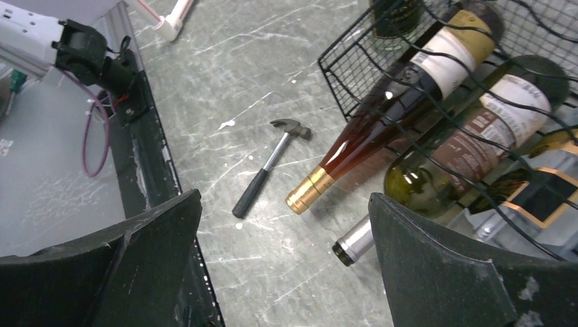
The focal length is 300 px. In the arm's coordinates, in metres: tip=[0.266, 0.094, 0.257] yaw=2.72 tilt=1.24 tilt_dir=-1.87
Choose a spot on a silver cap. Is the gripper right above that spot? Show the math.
Silver cap: at (358, 242)
Where the gripper would land: (351, 236)
Error right in the image: about 0.007 m
Error up in the image: about -0.006 m
Image right, in the arm's axes = (cos(yaw), sin(yaw)) = (cos(2.72), sin(2.72)) = (-0.912, 0.409)
Image up, in the arm's axes = (-sin(yaw), cos(yaw)) = (-0.409, -0.912)
Move = error right * image right + error up * image up = 0.007 * (-0.912, 0.409) + (-0.006) * (-0.409, -0.912) = (-0.004, 0.008) m
New position = tip + move = (0.266, 0.094) + (-0.004, 0.008) = (0.262, 0.102) m
Distance to move = sqrt((-0.004)^2 + 0.008^2) = 0.009 m
Lined up (within 0.02 m)? 0.009 < 0.02, so yes
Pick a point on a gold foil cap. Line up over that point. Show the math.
Gold foil cap: at (311, 189)
Where the gripper would land: (351, 236)
Error right in the image: about -0.048 m
Error up in the image: about 0.060 m
Image right, in the arm's axes = (cos(yaw), sin(yaw)) = (cos(2.72), sin(2.72)) = (-0.912, 0.409)
Image up, in the arm's axes = (-sin(yaw), cos(yaw)) = (-0.409, -0.912)
Move = error right * image right + error up * image up = -0.048 * (-0.912, 0.409) + 0.060 * (-0.409, -0.912) = (0.019, -0.074) m
New position = tip + move = (0.266, 0.094) + (0.019, -0.074) = (0.285, 0.020) m
Distance to move = sqrt(0.019^2 + (-0.074)^2) = 0.076 m
Already lined up (within 0.02 m)? 0.076 >= 0.02, so no
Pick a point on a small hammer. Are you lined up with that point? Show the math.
Small hammer: at (269, 167)
Where the gripper would land: (351, 236)
Error right in the image: about -0.125 m
Error up in the image: about 0.112 m
Image right, in the arm's axes = (cos(yaw), sin(yaw)) = (cos(2.72), sin(2.72)) = (-0.912, 0.409)
Image up, in the arm's axes = (-sin(yaw), cos(yaw)) = (-0.409, -0.912)
Move = error right * image right + error up * image up = -0.125 * (-0.912, 0.409) + 0.112 * (-0.409, -0.912) = (0.068, -0.153) m
New position = tip + move = (0.266, 0.094) + (0.068, -0.153) = (0.334, -0.059) m
Distance to move = sqrt(0.068^2 + (-0.153)^2) = 0.167 m
Lined up (within 0.02 m)? 0.167 >= 0.02, so no
